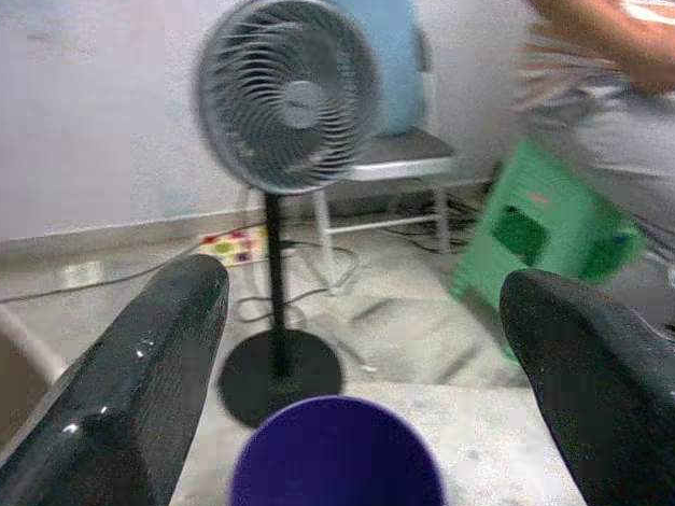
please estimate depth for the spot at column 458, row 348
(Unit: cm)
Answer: 113.5 cm
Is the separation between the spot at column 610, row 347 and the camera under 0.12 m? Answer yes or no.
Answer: Yes
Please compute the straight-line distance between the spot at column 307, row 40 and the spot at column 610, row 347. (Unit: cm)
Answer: 58.5 cm
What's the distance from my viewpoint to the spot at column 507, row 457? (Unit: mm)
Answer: 906 mm
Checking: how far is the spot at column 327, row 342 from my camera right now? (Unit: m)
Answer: 1.117 m
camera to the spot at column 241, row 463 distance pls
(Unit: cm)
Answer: 57.2 cm
